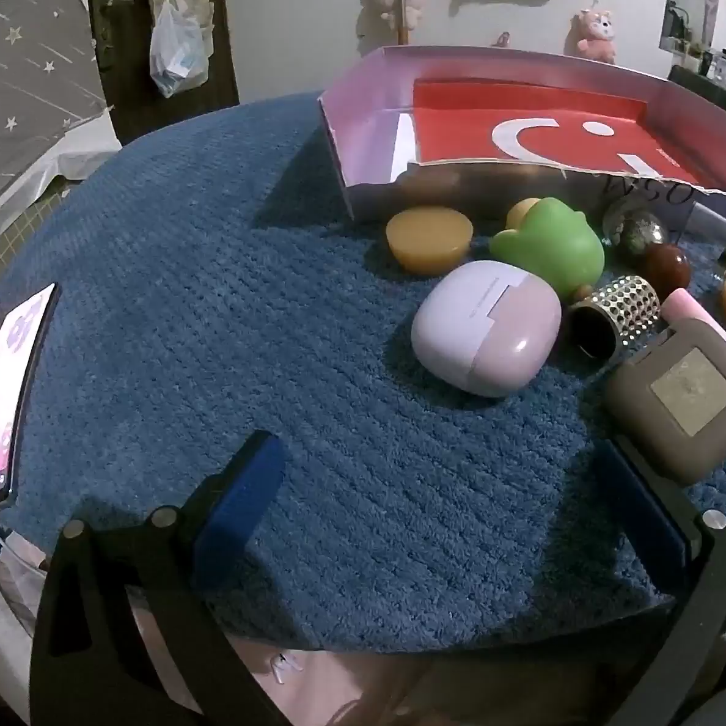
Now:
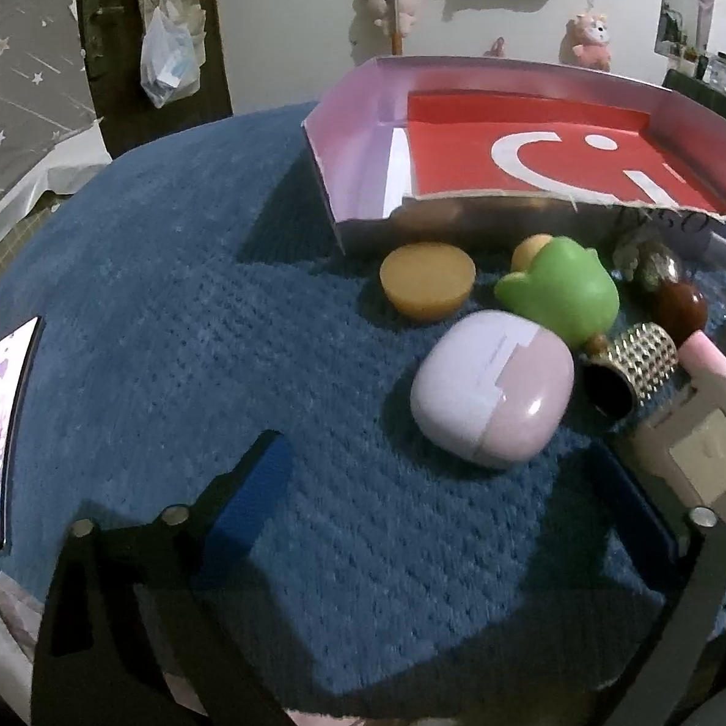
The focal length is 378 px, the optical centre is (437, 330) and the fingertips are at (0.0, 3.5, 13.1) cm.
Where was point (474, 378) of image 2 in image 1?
[468, 313]
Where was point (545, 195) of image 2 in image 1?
[537, 164]
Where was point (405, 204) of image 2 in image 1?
[410, 169]
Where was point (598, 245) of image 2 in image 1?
[588, 212]
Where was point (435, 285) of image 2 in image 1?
[435, 240]
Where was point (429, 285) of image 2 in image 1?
[430, 240]
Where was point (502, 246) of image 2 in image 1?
[498, 215]
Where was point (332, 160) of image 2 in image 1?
[345, 133]
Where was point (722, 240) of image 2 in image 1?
[705, 209]
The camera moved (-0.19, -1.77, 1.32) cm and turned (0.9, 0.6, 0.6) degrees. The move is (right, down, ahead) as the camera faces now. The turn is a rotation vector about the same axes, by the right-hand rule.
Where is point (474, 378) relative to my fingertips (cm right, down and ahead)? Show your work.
Match in image 1: (468, 313)
Lens distortion: small
With the camera's turn undone = (468, 313) rotated by (-0.9, -0.6, -0.6) degrees = (464, 319)
Parallax in y = 319 - 378 = -59 px
Pixels from centre = 319 - 330 = -11 px
Depth = (focal length * move down - pixels from centre * move ahead) / parallax = (378 * (-1.77) - (-11) * 1.32) / (-59) = (-669.06 - (-14.52)) / (-59) = -654.54 / (-59) = 11.1 cm
Right of the camera = (x - centre x) * depth / focal length = (474 - 437) * 11.1 / 378 = 1.1 cm
Down from the camera = (y - centre y) * depth / focal length = (378 - 330) * 11.1 / 378 = 1.4 cm
From the fingertips = (right, down, depth) - fingertips = (1.1, 1.4, 11.1) - (0.0, 3.5, 13.1) = (1.1, -2.1, -2.0) cm
If I closed now, would that point be between the fingertips? no
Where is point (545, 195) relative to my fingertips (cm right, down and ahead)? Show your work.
Match in image 1: (537, 164)
Lens distortion: too large to triangulate
Depth ~ 14.2 cm
Right of the camera ~ 4.4 cm
Down from the camera ~ -5.5 cm
From the fingertips = (right, down, depth) - fingertips = (4.4, -5.5, 14.2) - (0.0, 3.5, 13.1) = (4.4, -9.0, 1.1) cm
If I closed now, would that point be between the fingertips? no
